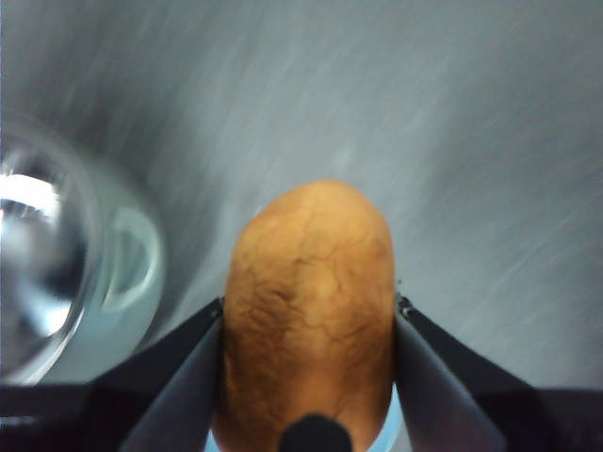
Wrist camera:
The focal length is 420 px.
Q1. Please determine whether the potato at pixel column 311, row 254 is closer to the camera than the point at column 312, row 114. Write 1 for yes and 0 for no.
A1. 1

